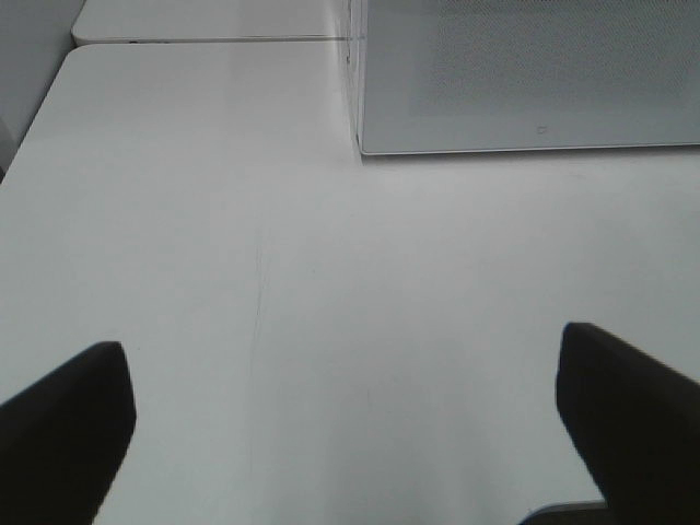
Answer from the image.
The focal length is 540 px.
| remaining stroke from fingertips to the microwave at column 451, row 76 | 376 millimeters. |
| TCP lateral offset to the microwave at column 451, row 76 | Right by 93 millimeters. |
